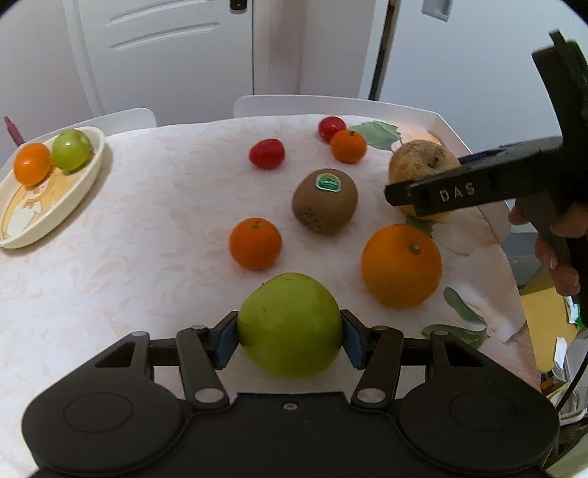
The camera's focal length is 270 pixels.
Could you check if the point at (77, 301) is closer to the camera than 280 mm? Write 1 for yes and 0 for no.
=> 1
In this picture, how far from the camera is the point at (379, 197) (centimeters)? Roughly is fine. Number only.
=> 25
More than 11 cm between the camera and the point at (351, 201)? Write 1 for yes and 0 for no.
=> 1
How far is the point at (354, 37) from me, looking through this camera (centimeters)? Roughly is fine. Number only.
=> 33
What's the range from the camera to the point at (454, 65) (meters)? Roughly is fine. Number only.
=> 0.30
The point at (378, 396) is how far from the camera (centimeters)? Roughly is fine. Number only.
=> 6
